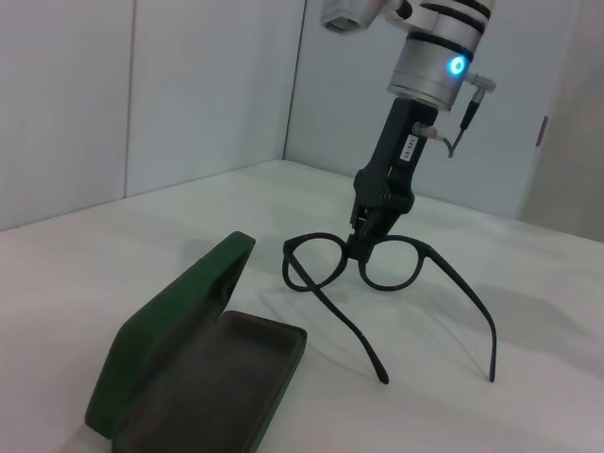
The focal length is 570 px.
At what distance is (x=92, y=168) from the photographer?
1.984 feet

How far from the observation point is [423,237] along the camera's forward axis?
0.711m

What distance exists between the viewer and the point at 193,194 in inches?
28.63

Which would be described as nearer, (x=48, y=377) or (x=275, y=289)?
(x=48, y=377)

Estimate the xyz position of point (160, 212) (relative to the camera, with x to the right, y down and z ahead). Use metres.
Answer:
(-0.152, -0.019, 0.648)

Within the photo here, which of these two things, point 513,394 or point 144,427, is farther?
point 513,394

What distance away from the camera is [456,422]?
0.367 metres

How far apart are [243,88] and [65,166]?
32.9cm

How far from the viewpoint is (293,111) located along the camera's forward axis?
0.991 meters

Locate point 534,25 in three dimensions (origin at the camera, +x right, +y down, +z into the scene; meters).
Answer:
(0.324, -0.277, 0.789)

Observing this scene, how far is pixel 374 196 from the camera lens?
0.460 metres

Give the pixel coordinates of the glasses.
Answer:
[388, 270]

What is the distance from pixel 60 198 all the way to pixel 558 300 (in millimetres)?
510

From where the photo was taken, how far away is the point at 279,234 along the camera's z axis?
2.107ft

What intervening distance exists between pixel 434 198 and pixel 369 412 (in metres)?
0.592

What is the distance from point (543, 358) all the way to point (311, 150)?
60.1cm

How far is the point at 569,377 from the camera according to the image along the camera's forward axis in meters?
0.444

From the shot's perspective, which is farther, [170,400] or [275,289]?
[275,289]
